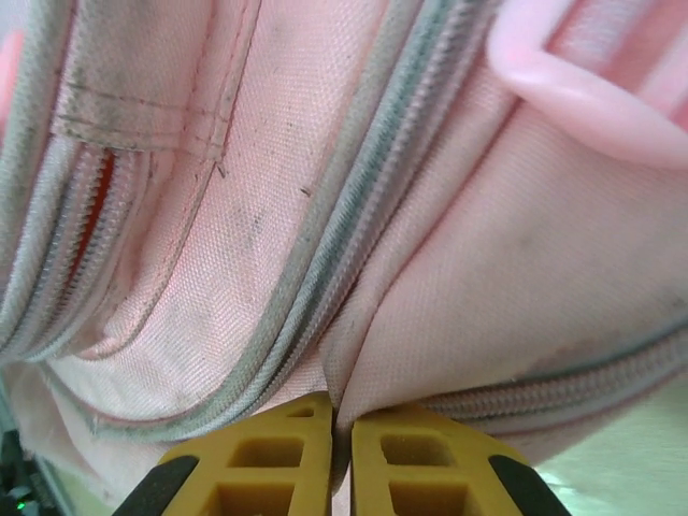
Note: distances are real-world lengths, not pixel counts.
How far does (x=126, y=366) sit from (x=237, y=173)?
2.56 inches

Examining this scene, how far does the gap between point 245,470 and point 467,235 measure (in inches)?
2.01

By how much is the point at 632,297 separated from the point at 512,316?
0.070 feet

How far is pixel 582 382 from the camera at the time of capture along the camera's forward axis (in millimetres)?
83

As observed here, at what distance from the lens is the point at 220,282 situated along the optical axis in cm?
9.4

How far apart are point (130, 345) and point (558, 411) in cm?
10.4

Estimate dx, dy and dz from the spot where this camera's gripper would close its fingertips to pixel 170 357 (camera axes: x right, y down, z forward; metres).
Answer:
(-0.044, -0.008, 0.013)

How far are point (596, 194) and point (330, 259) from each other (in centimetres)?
4.6

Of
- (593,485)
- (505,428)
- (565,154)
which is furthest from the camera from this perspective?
(593,485)

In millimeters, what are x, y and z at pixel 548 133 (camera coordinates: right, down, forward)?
(33, -19, 66)

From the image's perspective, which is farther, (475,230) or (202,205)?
(202,205)

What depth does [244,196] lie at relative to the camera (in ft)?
0.292

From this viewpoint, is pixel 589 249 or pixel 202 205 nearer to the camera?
pixel 589 249

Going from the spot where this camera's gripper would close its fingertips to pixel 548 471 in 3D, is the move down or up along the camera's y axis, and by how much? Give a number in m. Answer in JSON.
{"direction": "down", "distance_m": 0.029}

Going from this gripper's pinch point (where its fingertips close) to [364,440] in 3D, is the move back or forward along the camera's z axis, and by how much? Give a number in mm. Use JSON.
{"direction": "back", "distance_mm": 25}

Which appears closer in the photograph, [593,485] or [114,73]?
[114,73]

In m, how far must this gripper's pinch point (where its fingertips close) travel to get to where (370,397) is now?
0.017

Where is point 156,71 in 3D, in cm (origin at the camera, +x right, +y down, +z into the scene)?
(-3.6, -3.6, 8.3)

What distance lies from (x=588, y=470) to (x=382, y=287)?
8.8 centimetres

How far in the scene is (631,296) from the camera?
0.245ft

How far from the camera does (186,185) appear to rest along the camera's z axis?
95 millimetres

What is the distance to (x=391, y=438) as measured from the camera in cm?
7.1

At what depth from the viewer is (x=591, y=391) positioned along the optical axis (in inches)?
3.30

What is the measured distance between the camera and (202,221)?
9.5 centimetres

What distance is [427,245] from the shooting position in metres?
0.077

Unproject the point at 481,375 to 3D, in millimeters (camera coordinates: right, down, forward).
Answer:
(27, 23, 81)

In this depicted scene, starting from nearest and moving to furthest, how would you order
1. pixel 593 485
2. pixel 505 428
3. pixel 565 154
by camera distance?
pixel 565 154 → pixel 505 428 → pixel 593 485
